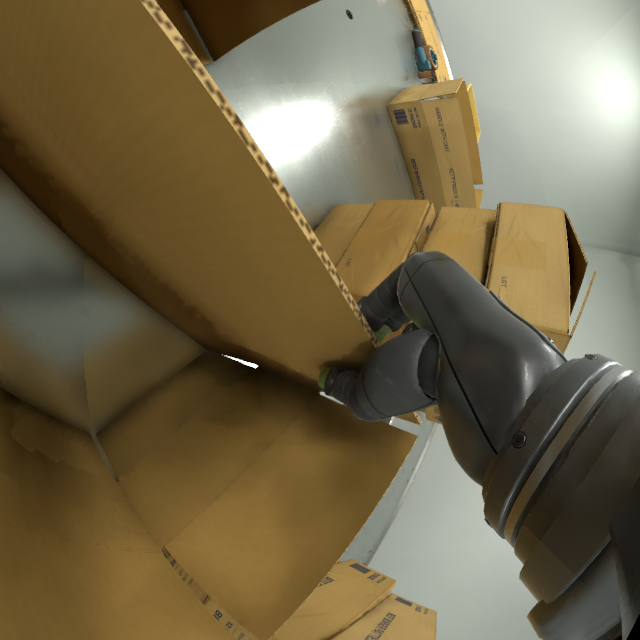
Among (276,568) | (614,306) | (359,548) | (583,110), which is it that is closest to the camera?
(276,568)

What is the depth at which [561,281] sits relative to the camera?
0.247 m

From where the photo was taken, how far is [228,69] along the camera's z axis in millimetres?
311

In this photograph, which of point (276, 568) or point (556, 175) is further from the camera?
point (556, 175)

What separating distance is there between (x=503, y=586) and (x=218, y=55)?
7.869 ft

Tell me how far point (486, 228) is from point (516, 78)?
2.481 meters

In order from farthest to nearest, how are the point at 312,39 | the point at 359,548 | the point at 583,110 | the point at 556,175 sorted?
the point at 556,175
the point at 583,110
the point at 359,548
the point at 312,39

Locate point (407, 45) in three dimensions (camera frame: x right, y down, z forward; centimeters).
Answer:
(31.0, -97.1, 72.3)

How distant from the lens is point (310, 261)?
0.087 m

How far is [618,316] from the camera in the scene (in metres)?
1.672

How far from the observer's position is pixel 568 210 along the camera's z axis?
6.841ft

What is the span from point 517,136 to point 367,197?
240.8cm

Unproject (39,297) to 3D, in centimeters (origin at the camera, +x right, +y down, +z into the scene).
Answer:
(-27.8, -2.2, 20.8)

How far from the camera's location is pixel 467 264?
1.115 feet

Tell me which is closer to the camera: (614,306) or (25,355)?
(25,355)

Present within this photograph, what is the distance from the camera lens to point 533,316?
0.800ft

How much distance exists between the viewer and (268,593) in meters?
0.132

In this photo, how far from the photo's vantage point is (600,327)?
1.720m

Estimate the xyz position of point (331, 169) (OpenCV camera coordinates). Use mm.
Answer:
(22, -291, 535)

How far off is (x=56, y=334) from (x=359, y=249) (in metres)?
0.394

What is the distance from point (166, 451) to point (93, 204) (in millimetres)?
219

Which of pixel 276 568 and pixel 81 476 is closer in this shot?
pixel 276 568

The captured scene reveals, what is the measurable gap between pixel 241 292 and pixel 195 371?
25.5 centimetres
